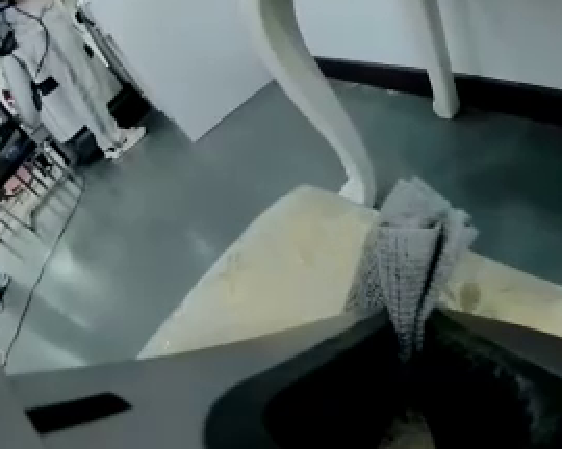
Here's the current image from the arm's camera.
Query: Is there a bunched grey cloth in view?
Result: Yes
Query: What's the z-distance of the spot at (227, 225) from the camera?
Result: 42.2 in
